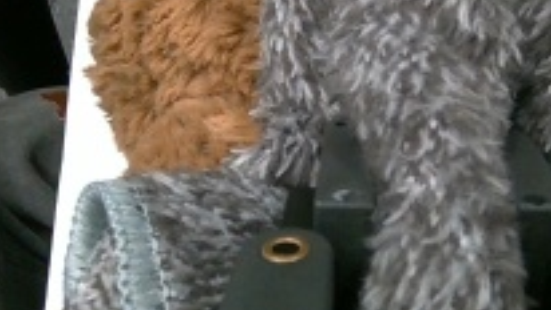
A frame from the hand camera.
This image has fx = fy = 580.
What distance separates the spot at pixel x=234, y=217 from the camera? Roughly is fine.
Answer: 4 inches
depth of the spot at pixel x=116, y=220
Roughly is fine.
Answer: 4 inches
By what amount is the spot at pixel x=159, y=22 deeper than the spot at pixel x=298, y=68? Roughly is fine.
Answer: 3 inches
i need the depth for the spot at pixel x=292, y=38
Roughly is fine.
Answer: 4 inches
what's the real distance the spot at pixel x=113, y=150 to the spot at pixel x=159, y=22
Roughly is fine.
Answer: 4 inches
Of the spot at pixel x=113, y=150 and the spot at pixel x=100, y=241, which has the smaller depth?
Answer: the spot at pixel x=100, y=241
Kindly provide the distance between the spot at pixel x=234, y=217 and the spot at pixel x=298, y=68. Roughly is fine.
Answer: 1 inch
